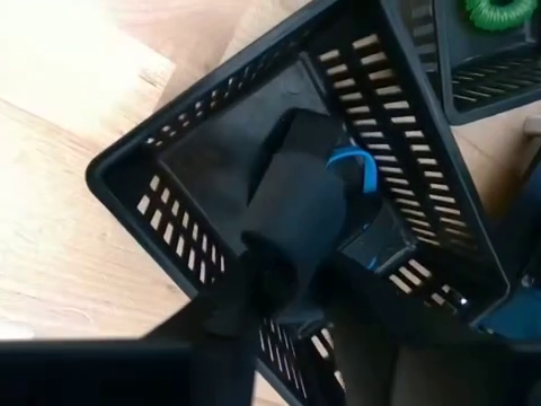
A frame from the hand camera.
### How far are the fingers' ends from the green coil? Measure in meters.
Around 0.164 m to the green coil.

